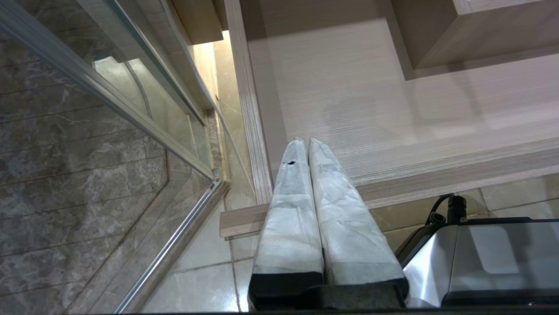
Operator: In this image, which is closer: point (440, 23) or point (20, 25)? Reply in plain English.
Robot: Pretty sure it's point (20, 25).
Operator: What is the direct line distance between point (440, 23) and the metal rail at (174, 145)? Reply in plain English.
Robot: 14.9 inches or so.
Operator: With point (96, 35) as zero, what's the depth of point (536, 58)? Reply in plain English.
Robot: Roughly 7.5 inches farther from the camera.
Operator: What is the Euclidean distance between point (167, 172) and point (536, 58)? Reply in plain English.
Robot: approx 27.7 inches
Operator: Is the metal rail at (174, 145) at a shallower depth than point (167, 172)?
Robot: yep
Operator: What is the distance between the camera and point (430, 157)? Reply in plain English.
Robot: It's 16.0 inches away.
